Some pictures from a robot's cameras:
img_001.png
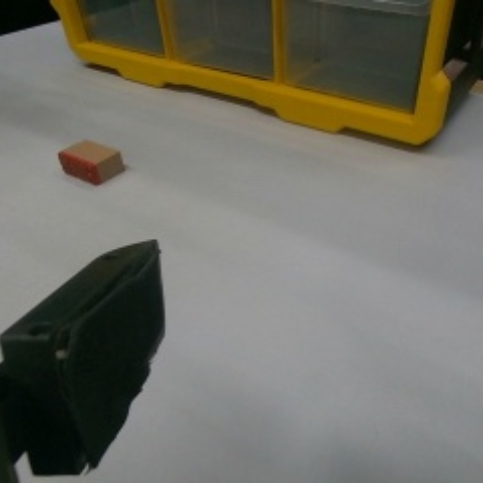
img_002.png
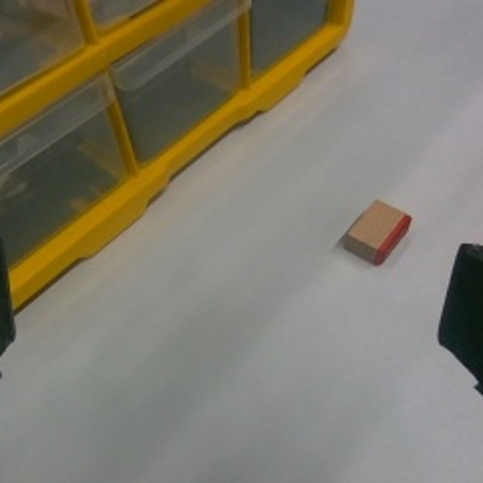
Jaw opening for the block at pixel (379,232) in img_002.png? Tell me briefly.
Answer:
2.8 centimeters
